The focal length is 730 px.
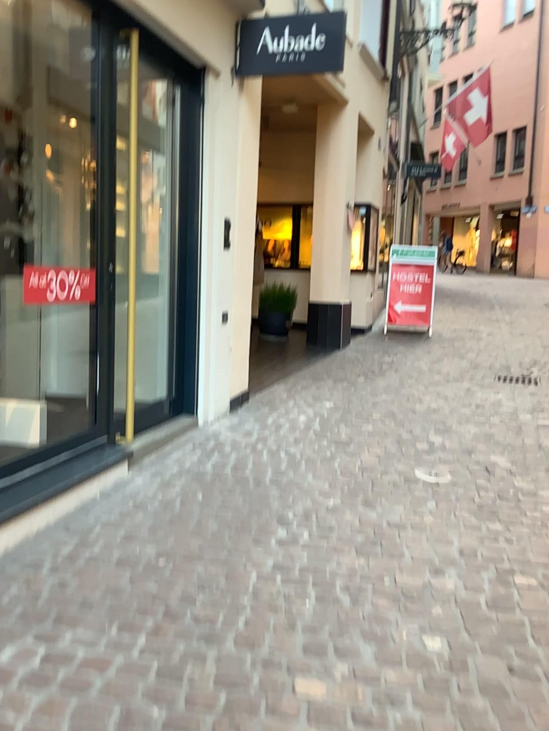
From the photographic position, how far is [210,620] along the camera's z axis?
242 cm

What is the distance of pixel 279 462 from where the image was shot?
13.4ft

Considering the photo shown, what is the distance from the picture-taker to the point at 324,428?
4.78 m

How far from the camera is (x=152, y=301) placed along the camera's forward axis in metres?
4.47

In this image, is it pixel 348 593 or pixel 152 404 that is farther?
pixel 152 404

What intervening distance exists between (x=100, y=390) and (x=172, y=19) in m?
2.02

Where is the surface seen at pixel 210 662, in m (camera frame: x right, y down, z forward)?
(-0.19, 0.88, 2.19)

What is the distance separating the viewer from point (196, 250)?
4.77 metres

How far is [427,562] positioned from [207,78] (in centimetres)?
341

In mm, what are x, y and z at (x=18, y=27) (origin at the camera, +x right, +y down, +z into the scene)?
(-1259, -1664, 3531)

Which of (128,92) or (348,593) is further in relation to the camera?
(128,92)

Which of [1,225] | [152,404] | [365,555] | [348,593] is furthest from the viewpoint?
[152,404]

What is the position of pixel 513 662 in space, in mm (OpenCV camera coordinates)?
(745, 926, 2288)

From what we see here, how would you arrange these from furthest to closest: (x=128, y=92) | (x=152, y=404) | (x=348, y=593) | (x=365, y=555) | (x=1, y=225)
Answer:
1. (x=152, y=404)
2. (x=128, y=92)
3. (x=1, y=225)
4. (x=365, y=555)
5. (x=348, y=593)

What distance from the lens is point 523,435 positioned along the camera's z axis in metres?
4.82

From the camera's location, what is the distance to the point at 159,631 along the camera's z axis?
2.33m

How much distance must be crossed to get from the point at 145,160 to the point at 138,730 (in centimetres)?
297

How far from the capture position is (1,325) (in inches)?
139

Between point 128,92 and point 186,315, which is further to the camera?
point 186,315

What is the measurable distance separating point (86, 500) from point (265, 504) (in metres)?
0.82

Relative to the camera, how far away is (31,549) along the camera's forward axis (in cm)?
282

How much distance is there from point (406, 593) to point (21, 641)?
132cm

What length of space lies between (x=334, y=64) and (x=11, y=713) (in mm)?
4300
